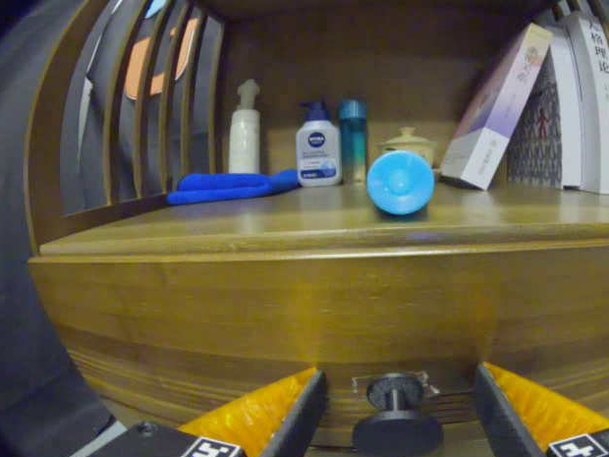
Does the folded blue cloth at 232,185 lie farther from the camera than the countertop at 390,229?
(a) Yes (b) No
a
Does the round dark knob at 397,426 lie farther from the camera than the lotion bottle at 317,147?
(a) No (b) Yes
a
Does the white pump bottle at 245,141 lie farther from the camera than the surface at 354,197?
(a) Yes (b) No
a
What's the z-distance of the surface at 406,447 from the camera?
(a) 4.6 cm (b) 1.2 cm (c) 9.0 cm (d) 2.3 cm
c
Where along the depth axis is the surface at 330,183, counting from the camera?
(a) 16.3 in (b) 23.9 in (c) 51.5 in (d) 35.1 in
a
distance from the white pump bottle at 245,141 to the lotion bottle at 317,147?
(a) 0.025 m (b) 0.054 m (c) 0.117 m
c
